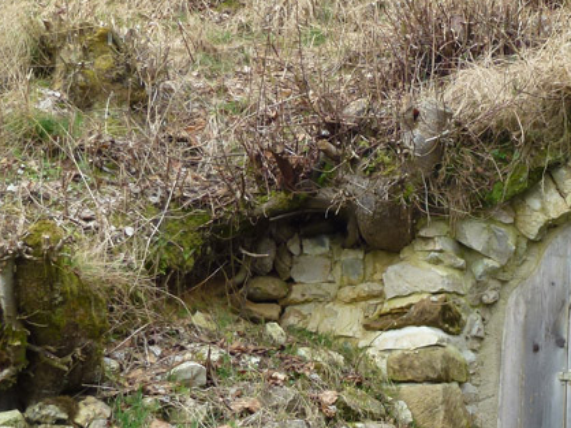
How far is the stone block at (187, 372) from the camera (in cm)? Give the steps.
Edge pixels: (167, 374), (208, 374)
Real size ≈ 17.7 cm
Size in the image = 208 − 167 = 41 px
Focal length ≈ 1080 px
Depth = focal length × real size ÷ size in the image = 1080 × 17.7 ÷ 41 = 466.2 cm
